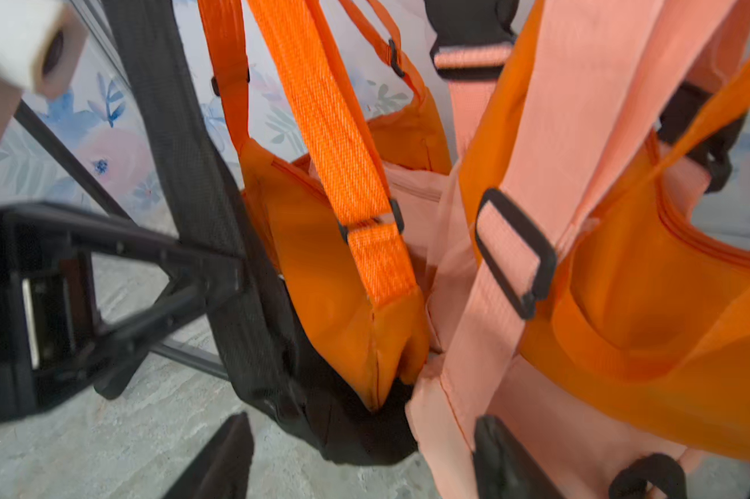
What's the left-right and up-down distance between where the gripper is pointing and the strap @ (283, 1)?
Options: right by 3.1 cm, then down by 9.1 cm | left by 3.1 cm, then up by 9.1 cm | left by 3.1 cm, then down by 9.1 cm | right by 3.1 cm, then up by 9.1 cm
left by 3.1 cm, then up by 9.1 cm
How far is the strap @ (283, 1) in front of your fingers, counting only the gripper's forward direction?
Options: 5.7 cm | 21.9 cm | 9.0 cm | 14.0 cm
9.0 cm
